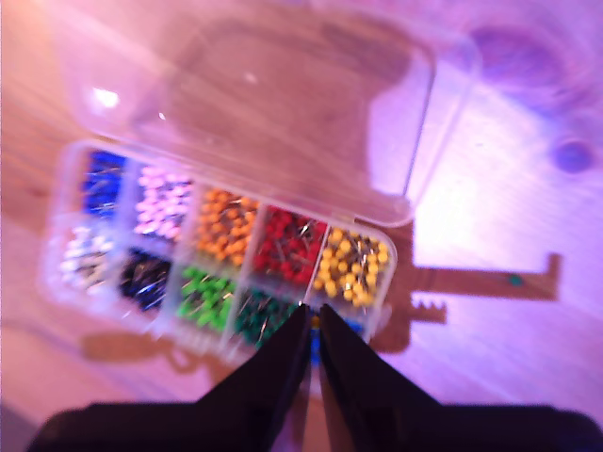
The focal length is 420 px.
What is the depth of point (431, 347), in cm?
16.8
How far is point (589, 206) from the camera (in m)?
0.151
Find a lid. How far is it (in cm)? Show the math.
Pixel: (296, 104)
Edge pixels: (65, 63), (448, 129)
Apparent span = √((448 - 65)² + (129 - 63)²) = 389 px
Physical span ≈ 15.2 cm
Distance from the camera = focal length × physical span / apparent span = 420 × 15.2 / 389 = 16.4 cm
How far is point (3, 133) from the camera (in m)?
0.181
